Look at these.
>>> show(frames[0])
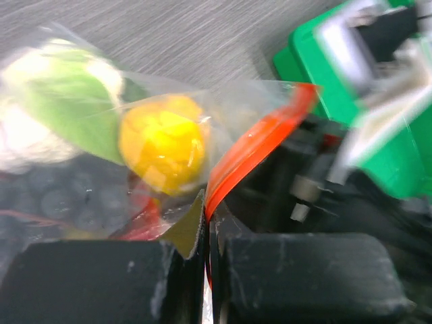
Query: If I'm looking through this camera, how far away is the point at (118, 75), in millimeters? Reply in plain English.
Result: Estimated at 272 mm.
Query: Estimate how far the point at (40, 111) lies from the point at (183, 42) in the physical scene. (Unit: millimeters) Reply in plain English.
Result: It's about 168 mm.
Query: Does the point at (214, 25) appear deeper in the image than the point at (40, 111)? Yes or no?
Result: Yes
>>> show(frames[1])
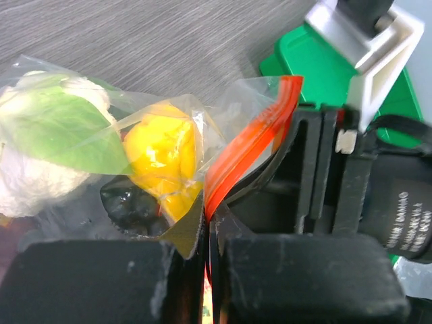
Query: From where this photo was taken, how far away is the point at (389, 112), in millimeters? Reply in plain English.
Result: The camera is 481 mm from the point at (389, 112).
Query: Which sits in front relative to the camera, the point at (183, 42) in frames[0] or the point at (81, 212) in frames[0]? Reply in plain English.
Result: The point at (81, 212) in frames[0] is closest.
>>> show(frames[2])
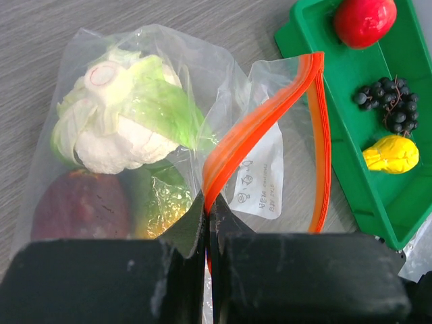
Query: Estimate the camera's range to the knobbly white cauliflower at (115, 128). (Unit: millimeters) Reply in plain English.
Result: Close to 200 mm.
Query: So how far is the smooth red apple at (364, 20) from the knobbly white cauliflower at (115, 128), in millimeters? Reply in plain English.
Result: Somewhere around 372 mm.
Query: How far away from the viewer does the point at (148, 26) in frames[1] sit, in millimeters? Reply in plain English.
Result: I'd say 293 mm.
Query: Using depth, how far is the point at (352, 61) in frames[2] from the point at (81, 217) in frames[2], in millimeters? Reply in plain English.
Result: 459 mm or so.
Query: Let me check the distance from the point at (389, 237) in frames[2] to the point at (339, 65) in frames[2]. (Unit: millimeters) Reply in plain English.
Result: roughly 277 mm
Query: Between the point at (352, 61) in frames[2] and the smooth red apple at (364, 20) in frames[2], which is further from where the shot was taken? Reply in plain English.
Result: The point at (352, 61) in frames[2], by depth.
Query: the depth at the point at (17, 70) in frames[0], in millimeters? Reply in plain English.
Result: Close to 235 mm.
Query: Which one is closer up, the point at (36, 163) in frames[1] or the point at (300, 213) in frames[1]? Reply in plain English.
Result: Closer: the point at (300, 213) in frames[1]
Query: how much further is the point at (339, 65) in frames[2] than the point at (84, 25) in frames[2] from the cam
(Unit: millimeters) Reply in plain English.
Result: That's about 156 mm.
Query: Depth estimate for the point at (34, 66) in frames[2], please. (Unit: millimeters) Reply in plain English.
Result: Somewhere near 250 mm.
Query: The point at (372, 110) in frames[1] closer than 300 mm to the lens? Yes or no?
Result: Yes
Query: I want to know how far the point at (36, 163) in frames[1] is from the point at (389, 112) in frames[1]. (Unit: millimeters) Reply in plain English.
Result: That's roughly 543 mm.
